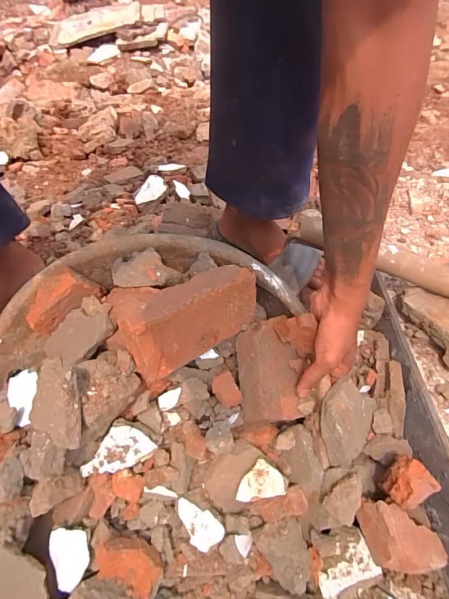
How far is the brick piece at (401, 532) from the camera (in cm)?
36.0
